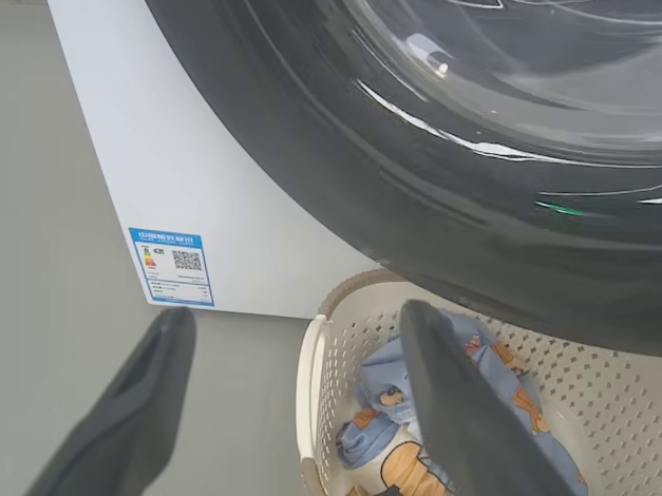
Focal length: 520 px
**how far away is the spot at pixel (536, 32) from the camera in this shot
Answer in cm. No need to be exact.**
32

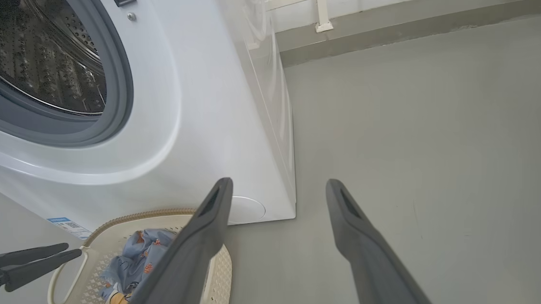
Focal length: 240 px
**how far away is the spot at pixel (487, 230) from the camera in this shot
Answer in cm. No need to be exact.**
39

